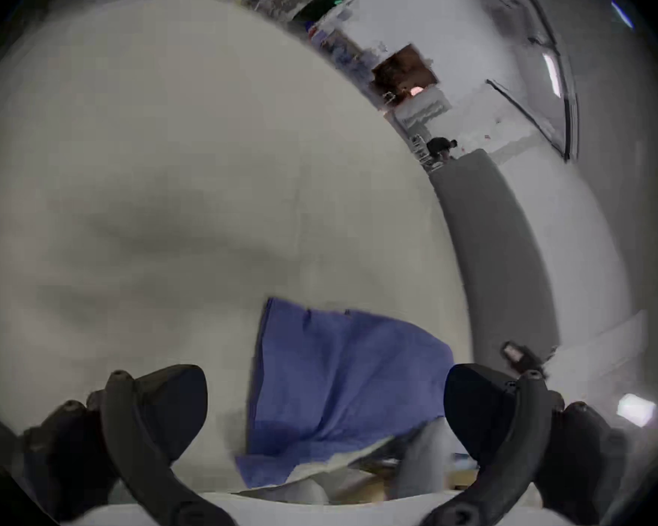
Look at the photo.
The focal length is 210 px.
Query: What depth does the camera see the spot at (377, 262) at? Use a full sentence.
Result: From the viewpoint of this photo, the spot at (377, 262) is 36.0 cm away.
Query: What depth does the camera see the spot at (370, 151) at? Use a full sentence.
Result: From the viewpoint of this photo, the spot at (370, 151) is 55.5 cm away.
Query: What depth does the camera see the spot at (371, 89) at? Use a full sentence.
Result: From the viewpoint of this photo, the spot at (371, 89) is 507.0 cm away.
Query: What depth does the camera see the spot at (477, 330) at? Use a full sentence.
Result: From the viewpoint of this photo, the spot at (477, 330) is 88.8 cm away.
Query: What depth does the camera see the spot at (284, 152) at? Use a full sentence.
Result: From the viewpoint of this photo, the spot at (284, 152) is 26.9 cm away.
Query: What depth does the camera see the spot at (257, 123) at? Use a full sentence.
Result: From the viewpoint of this photo, the spot at (257, 123) is 24.9 cm away.
